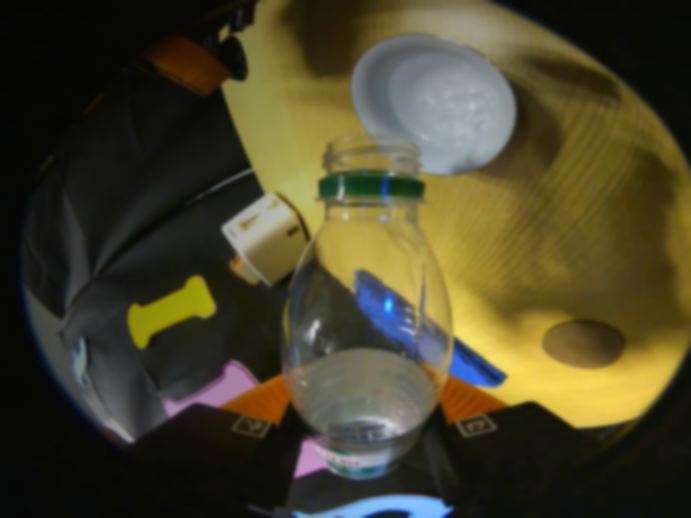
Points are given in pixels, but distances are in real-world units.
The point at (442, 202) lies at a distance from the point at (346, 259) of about 16 cm.
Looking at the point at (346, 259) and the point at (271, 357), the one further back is the point at (271, 357).
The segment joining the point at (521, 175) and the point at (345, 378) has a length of 16 cm.
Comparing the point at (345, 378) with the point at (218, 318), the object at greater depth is the point at (218, 318).
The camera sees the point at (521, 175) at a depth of 11 cm.
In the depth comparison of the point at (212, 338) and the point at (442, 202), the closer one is the point at (442, 202).
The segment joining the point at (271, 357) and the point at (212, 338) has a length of 15 cm.
